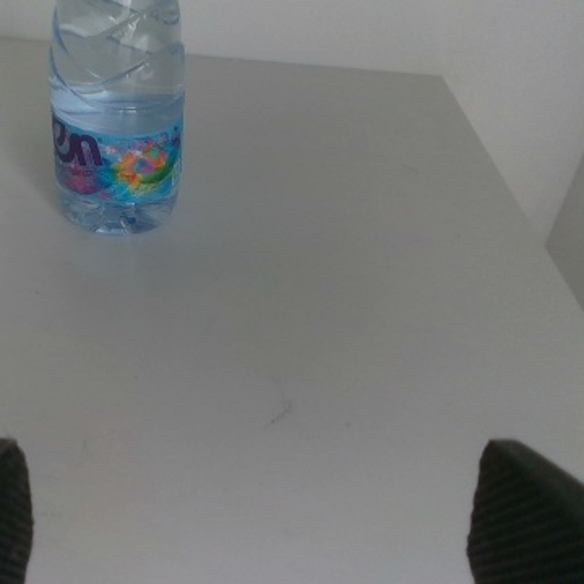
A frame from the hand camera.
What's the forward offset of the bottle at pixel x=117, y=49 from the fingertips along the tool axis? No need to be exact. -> 24cm
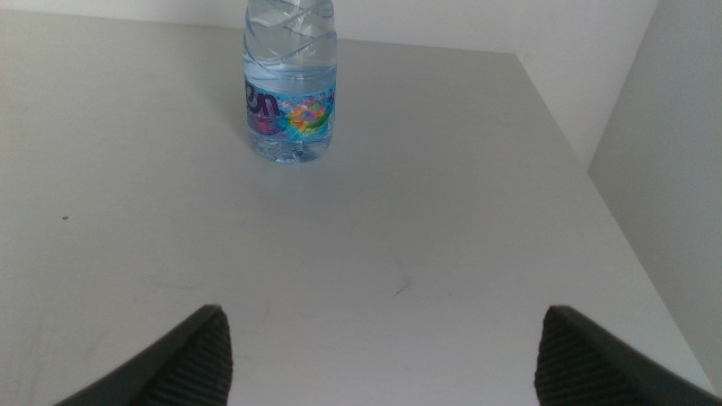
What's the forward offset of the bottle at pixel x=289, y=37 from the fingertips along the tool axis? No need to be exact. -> 24cm
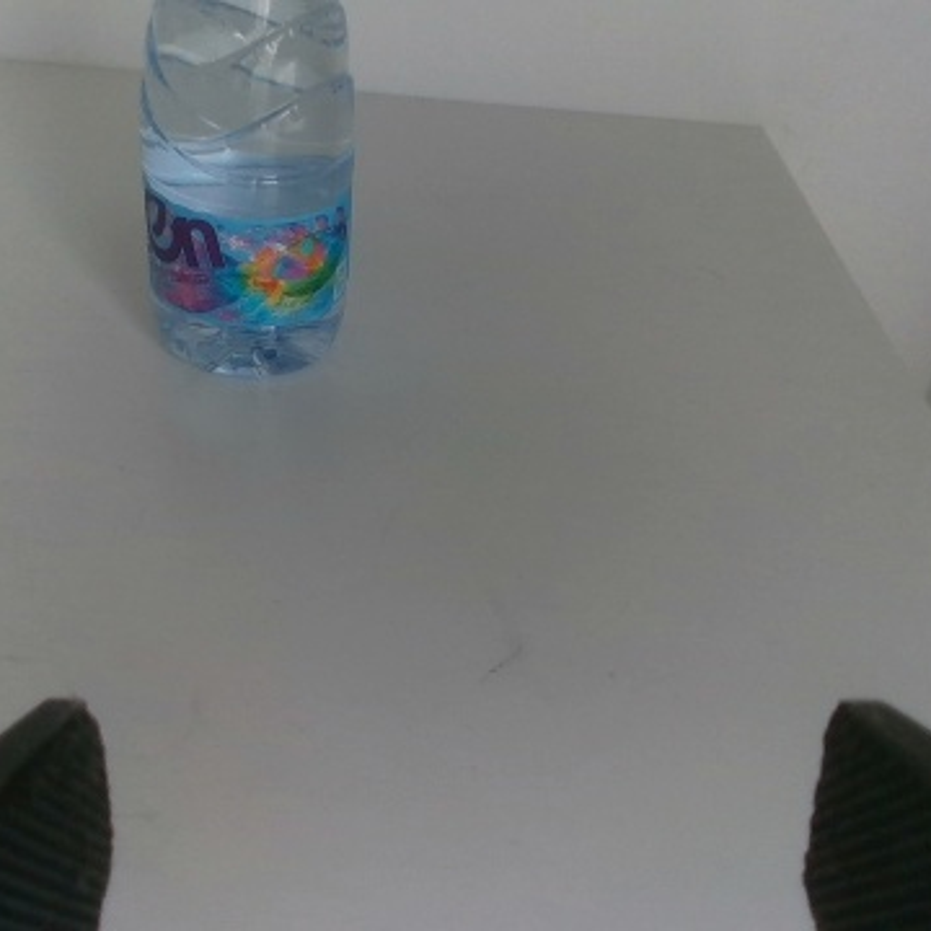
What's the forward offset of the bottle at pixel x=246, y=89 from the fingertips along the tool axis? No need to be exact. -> 24cm
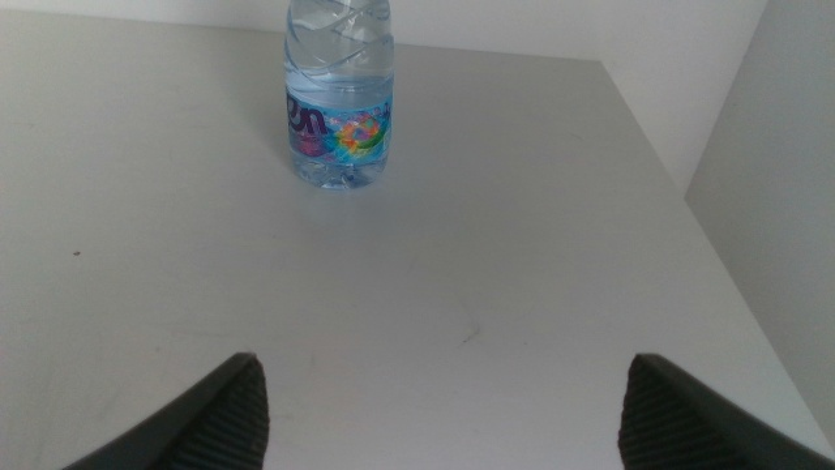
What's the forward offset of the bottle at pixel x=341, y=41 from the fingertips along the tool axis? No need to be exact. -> 24cm
